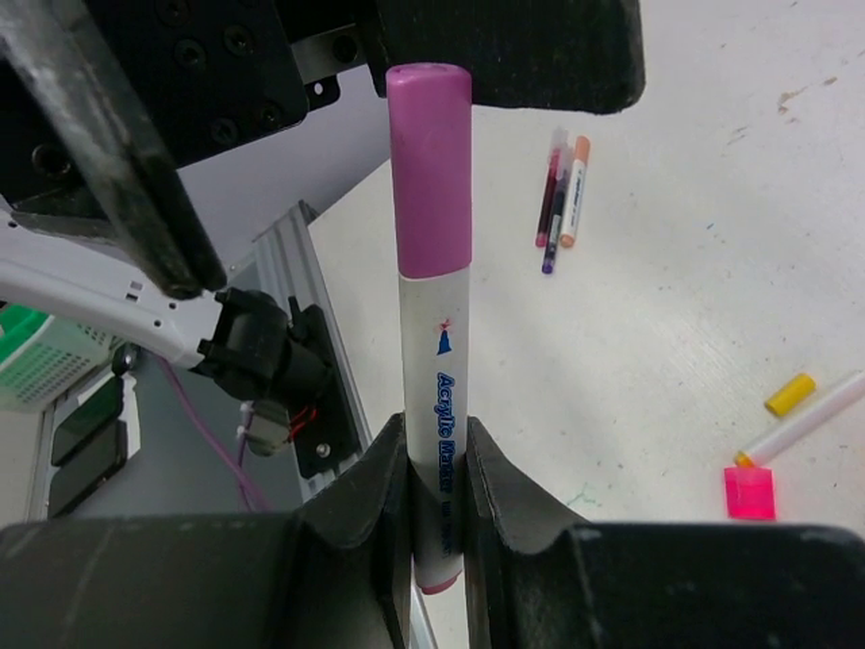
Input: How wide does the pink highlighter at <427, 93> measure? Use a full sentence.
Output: The real width of the pink highlighter at <427, 93> is roughly 1.2 cm.
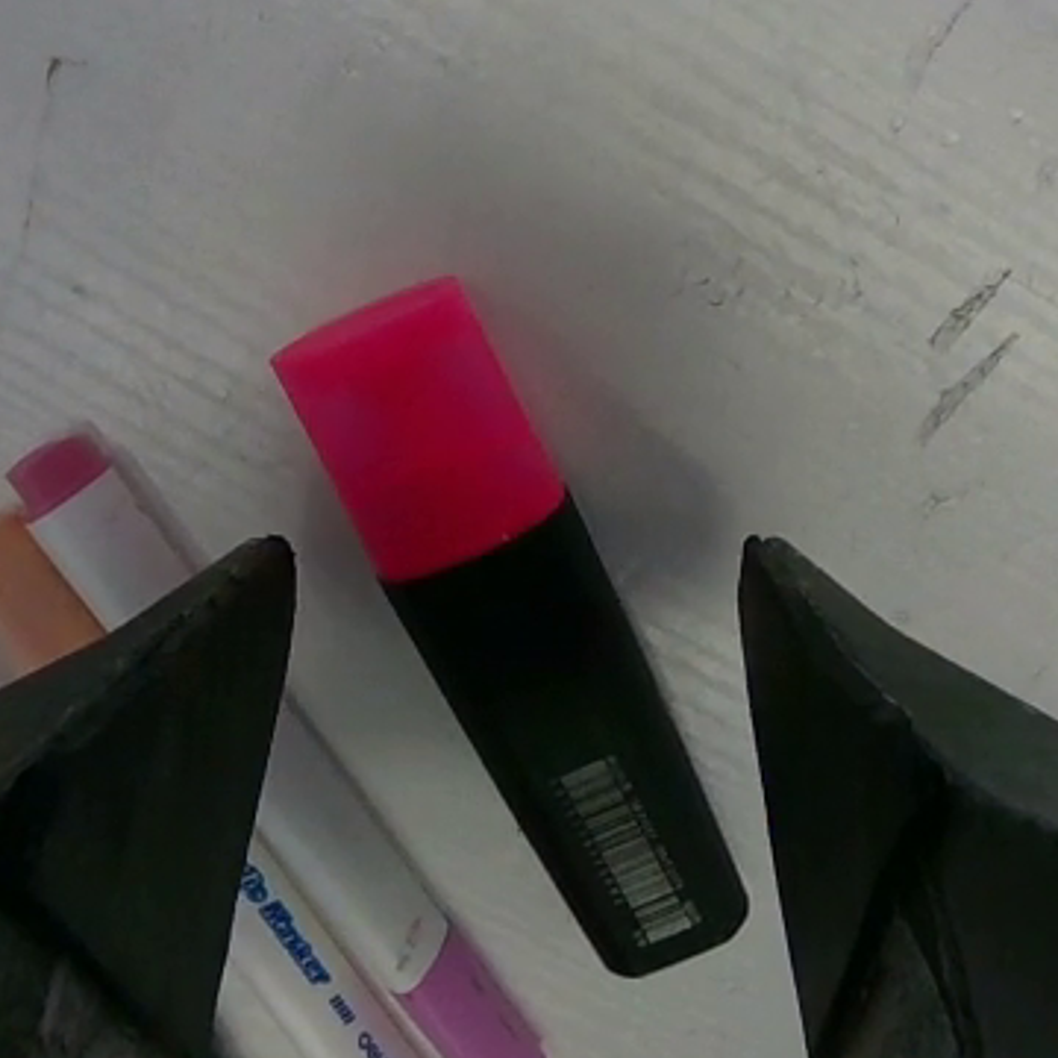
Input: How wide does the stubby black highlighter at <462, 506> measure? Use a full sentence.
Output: The real width of the stubby black highlighter at <462, 506> is roughly 2.6 cm.
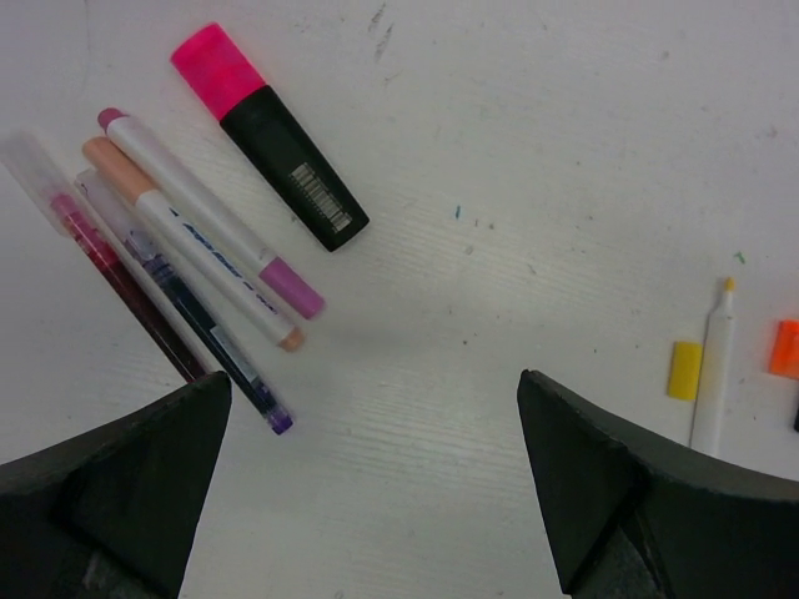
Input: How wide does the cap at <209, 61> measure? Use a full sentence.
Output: The real width of the cap at <209, 61> is roughly 3.1 cm.
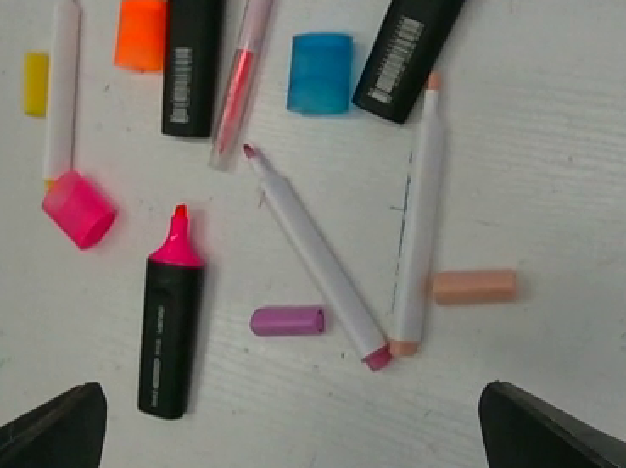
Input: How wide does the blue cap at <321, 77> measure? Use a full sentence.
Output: The real width of the blue cap at <321, 77> is roughly 2.6 cm.
